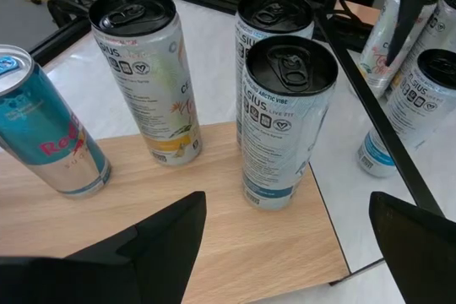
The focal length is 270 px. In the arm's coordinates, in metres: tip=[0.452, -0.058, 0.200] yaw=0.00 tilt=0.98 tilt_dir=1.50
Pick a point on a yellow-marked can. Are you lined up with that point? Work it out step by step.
Yellow-marked can: at (149, 76)
Spot straight below the gripper: (254, 283)
Gap right in the image ≈ -0.086 m
Gap up in the image ≈ 0.107 m
Image right, in the arm's axes = (cos(yaw), sin(yaw)) = (cos(0.00), sin(0.00)) = (1.000, 0.000)
Image up, in the arm's axes = (-sin(yaw), cos(yaw)) = (0.000, 1.000)
Move = gap right × image right + gap up × image up = -0.086 × (1.000, 0.000) + 0.107 × (0.000, 1.000) = (-0.086, 0.107) m
Goal = tip + move = (0.452, -0.058) + (-0.086, 0.107) = (0.366, 0.049) m
Distance to move = √((-0.086)² + 0.107²) = 0.137 m
Lined up (within 0.02 m)? 0.137 ≥ 0.02, so no
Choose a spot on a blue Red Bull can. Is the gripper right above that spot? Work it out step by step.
Blue Red Bull can: at (43, 127)
Spot straight below the gripper: (254, 283)
Gap right in the image ≈ -0.158 m
Gap up in the image ≈ 0.078 m
Image right, in the arm's axes = (cos(yaw), sin(yaw)) = (cos(0.00), sin(0.00)) = (1.000, 0.000)
Image up, in the arm's axes = (-sin(yaw), cos(yaw)) = (0.000, 1.000)
Move = gap right × image right + gap up × image up = -0.158 × (1.000, 0.000) + 0.078 × (0.000, 1.000) = (-0.158, 0.078) m
Goal = tip + move = (0.452, -0.058) + (-0.158, 0.078) = (0.294, 0.020) m
Distance to move = √((-0.158)² + 0.078²) = 0.176 m
Lined up (within 0.02 m)? 0.176 ≥ 0.02, so no
